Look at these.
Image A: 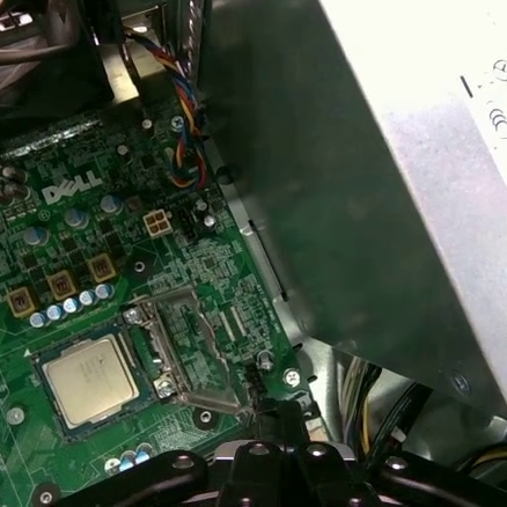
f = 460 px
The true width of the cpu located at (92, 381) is 3.3 cm.
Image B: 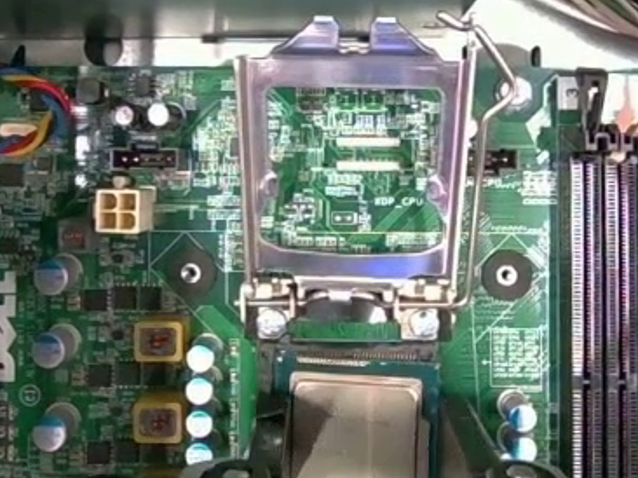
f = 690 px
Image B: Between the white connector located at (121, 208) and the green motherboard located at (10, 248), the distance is 3.3 cm.
